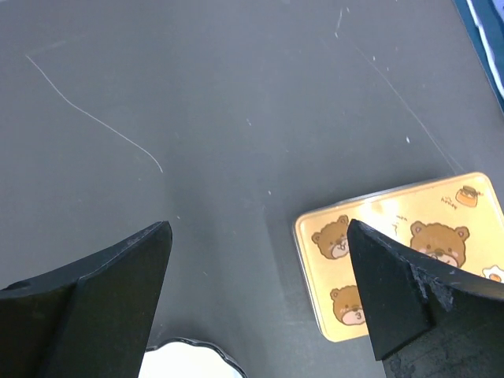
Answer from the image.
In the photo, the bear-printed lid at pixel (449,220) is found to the right of the gripper.
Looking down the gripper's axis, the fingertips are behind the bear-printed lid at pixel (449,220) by 79mm.
